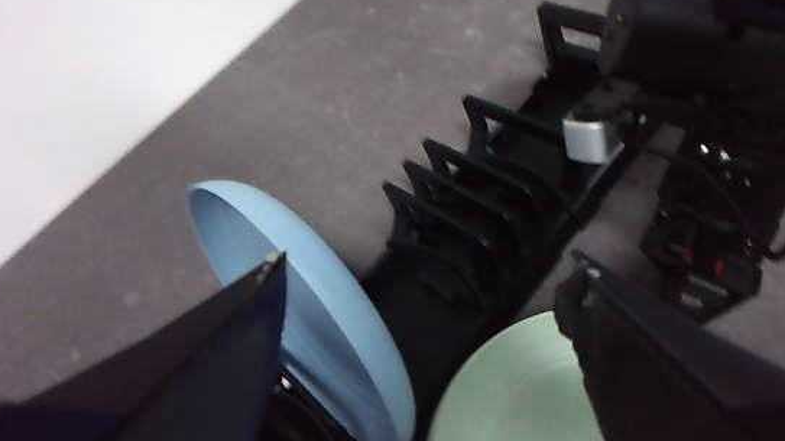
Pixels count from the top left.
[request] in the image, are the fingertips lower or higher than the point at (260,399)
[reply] Higher.
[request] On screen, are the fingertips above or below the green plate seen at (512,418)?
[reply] Above.
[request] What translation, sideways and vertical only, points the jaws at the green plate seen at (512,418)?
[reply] 5.4 cm to the right / 23.9 cm down.
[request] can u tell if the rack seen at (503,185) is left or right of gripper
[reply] Right.
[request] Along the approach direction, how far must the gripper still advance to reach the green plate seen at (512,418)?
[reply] 21.6 cm.
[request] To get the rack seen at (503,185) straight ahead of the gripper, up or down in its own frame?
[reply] Down.
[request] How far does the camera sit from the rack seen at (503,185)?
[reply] 44.6 cm.
